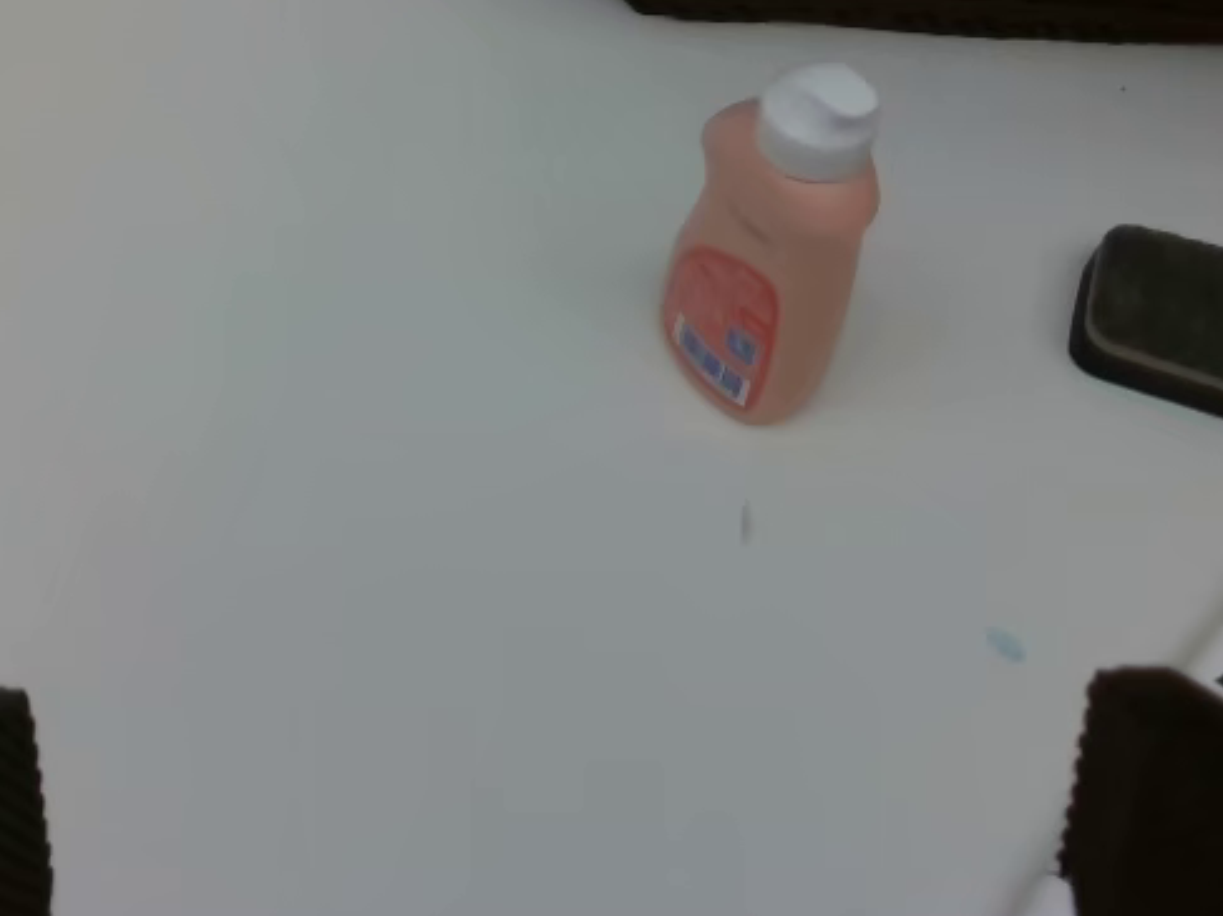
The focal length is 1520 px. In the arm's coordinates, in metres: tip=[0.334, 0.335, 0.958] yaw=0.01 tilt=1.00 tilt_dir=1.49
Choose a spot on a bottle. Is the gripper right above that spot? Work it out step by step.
Bottle: at (771, 257)
Going straight down, the gripper lands: below the image
Offset right in the image ≈ 0.086 m
Offset up in the image ≈ 0.187 m
Image right, in the arm's axes = (cos(yaw), sin(yaw)) = (cos(0.01), sin(0.01)) = (1.000, 0.010)
Image up, in the arm's axes = (-sin(yaw), cos(yaw)) = (-0.010, 1.000)
Move = offset right * image right + offset up * image up = 0.086 * (1.000, 0.010) + 0.187 * (-0.010, 1.000) = (0.084, 0.188) m
New position = tip + move = (0.334, 0.335) + (0.084, 0.188) = (0.418, 0.523) m
Distance to move = sqrt(0.084^2 + 0.188^2) = 0.206 m
Lined up (within 0.02 m)? 0.206 >= 0.02, so no
